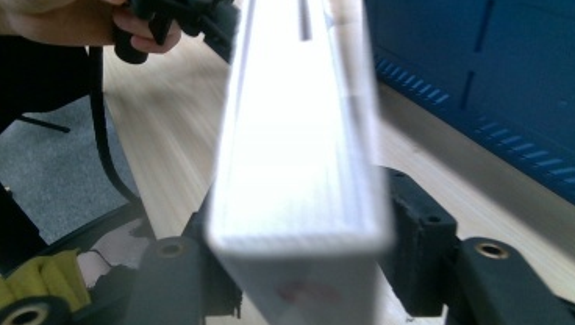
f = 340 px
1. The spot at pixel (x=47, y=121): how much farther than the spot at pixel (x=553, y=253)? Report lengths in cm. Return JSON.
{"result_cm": 150.0}
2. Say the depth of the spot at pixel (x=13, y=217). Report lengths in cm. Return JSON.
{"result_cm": 36.8}
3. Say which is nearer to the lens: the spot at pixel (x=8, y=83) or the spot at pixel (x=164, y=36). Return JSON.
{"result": "spot at pixel (x=164, y=36)"}
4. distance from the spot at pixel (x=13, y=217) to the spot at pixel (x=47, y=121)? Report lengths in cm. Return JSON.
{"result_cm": 157.7}
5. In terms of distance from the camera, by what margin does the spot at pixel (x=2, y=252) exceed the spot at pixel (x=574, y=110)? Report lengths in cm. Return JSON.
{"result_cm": 22.6}
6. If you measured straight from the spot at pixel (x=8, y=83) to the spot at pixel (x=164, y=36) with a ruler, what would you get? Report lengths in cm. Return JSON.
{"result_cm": 148.5}
